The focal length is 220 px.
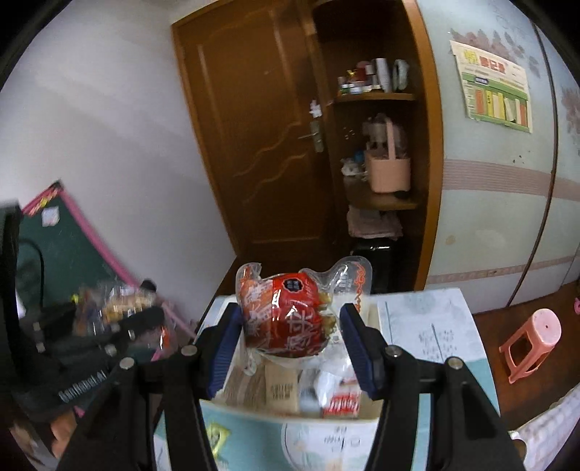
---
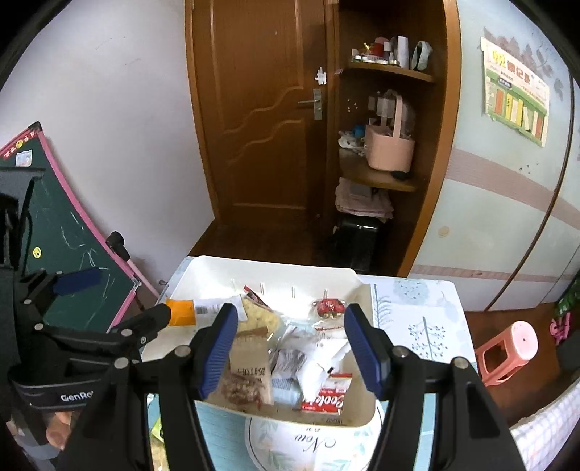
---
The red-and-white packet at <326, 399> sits 10 in from the camera.
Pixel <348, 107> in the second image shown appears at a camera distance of 40 in.
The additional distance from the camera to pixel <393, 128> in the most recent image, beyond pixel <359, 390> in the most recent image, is 16 in.
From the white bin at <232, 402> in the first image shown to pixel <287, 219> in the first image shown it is 54 in.
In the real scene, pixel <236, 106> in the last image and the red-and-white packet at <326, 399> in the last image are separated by 57 in, point to point.
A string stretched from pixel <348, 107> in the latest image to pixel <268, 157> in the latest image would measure 24 in.
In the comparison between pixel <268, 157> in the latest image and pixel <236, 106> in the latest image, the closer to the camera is pixel <236, 106> in the latest image.
